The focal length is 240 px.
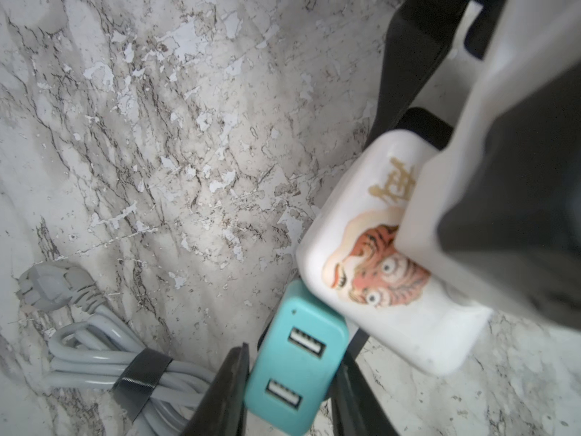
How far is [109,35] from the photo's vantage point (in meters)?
0.187

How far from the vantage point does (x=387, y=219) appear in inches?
2.76

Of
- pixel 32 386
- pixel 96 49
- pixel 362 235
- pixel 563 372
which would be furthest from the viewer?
pixel 32 386

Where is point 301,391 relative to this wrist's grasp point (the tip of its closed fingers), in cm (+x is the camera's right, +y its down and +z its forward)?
(0.5, -0.1, -1.8)

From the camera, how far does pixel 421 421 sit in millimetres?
175

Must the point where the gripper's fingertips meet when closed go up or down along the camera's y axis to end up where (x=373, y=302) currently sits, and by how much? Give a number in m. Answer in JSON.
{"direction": "up", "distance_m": 0.030}

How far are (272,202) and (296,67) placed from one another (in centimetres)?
9.0

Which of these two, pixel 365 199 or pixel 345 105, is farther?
pixel 345 105

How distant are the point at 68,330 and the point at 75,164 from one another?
0.130 m

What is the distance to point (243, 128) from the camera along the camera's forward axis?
0.179 metres

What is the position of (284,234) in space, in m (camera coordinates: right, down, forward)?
(-0.004, 0.012, 0.179)

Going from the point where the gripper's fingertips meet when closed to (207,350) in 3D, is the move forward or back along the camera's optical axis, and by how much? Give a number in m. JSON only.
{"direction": "forward", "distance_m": 0.096}

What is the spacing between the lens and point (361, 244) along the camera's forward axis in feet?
0.228

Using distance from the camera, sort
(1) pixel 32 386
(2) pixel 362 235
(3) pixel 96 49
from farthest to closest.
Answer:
1. (1) pixel 32 386
2. (3) pixel 96 49
3. (2) pixel 362 235

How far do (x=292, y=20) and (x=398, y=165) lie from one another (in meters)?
0.154

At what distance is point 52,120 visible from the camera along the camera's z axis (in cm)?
19.5

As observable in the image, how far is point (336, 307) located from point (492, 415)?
193mm

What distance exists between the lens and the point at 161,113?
18.5 centimetres

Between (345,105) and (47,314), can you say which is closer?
(345,105)

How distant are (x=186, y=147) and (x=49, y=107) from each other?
12.1 centimetres

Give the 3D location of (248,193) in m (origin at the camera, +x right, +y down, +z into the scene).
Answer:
(-0.031, -0.016, 0.181)

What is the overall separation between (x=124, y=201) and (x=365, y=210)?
7.70 inches

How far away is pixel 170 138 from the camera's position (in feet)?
0.608

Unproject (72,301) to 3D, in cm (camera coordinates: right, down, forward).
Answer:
(-18.3, 6.5, 20.1)

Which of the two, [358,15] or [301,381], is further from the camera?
[358,15]

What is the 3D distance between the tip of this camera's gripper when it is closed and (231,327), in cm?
10.6

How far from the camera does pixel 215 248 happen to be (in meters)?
0.185
